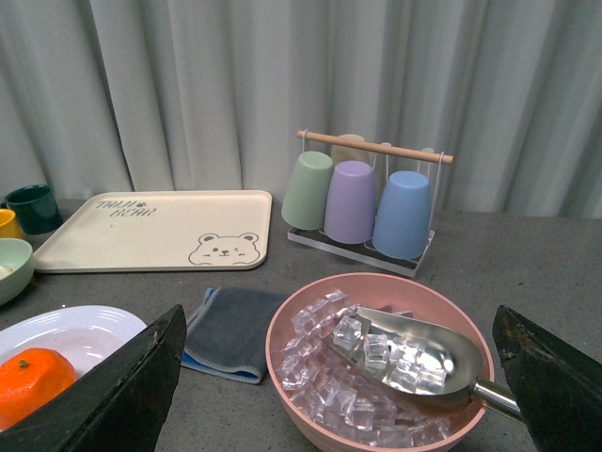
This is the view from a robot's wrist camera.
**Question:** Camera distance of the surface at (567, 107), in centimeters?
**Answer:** It's 67.1 centimeters away.

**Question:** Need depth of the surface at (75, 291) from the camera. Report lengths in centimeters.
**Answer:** Depth: 55.5 centimeters.

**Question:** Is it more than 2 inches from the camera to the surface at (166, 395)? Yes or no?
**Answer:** Yes.

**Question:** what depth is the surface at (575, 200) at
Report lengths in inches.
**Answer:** Approximately 29.6 inches.

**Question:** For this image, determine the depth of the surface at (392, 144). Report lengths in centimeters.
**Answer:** 75.9 centimeters from the camera.

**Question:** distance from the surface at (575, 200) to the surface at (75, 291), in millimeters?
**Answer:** 927 millimeters

